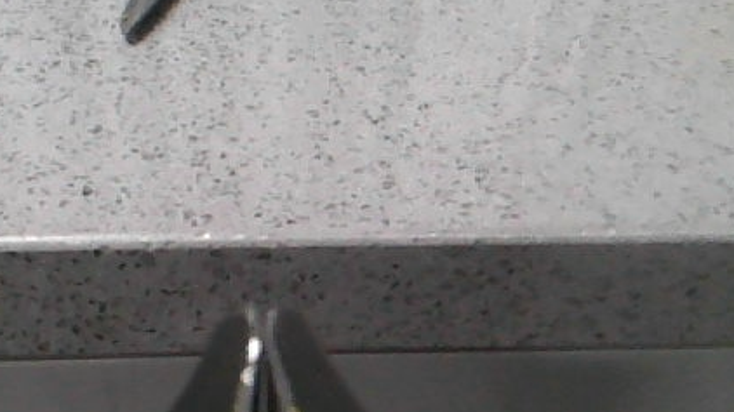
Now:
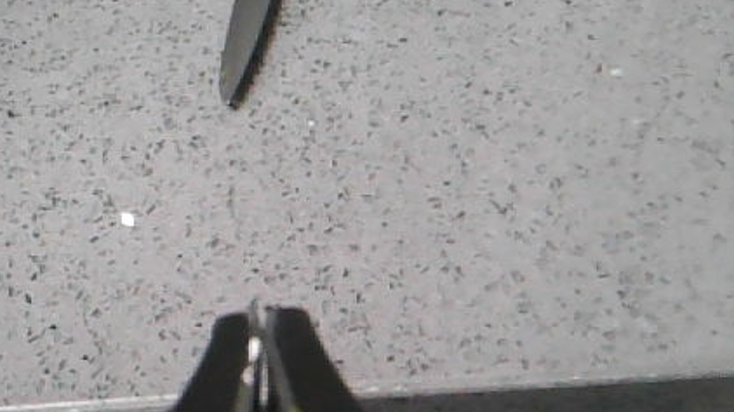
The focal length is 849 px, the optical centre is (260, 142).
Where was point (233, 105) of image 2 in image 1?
[132, 42]
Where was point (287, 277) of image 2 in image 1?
[165, 156]
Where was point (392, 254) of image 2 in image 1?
[268, 145]
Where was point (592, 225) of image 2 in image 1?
[455, 134]
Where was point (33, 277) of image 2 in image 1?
out of view
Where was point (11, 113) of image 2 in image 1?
out of view
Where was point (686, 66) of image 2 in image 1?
[541, 41]
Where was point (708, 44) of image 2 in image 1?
[561, 29]
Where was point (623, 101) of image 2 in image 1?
[487, 59]
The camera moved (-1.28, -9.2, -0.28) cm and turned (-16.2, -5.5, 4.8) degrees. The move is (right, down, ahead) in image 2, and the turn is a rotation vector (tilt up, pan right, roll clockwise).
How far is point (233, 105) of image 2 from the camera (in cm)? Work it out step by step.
Same point in image 1: (132, 42)
Lens distortion: small
Without the rotation = (132, 42) rotated by (16.2, 5.5, -4.8) degrees = (189, -205)
Shift in y = -205 − 105 = -310 px
Pixels from centre = -205 − 142 = -347 px
Depth = (focal length × move down − pixels from centre × move ahead) ÷ shift = (849 × (-9.2) − (-347) × (-0.28)) ÷ (-310) = (-7810.8 − 97.16) ÷ (-310) = -7907.96 ÷ (-310) = 25.5 cm
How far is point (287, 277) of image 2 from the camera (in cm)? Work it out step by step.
Same point in image 1: (165, 156)
Lens distortion: small
Without the rotation = (165, 156) rotated by (16.2, 5.5, -4.8) degrees = (237, -84)
Shift in y = -84 − 277 = -361 px
Pixels from centre = -84 − 142 = -226 px
Depth = (focal length × move down − pixels from centre × move ahead) ÷ shift = (849 × (-9.2) − (-226) × (-0.28)) ÷ (-361) = (-7810.8 − 63.28) ÷ (-361) = -7874.08 ÷ (-361) = 21.8 cm
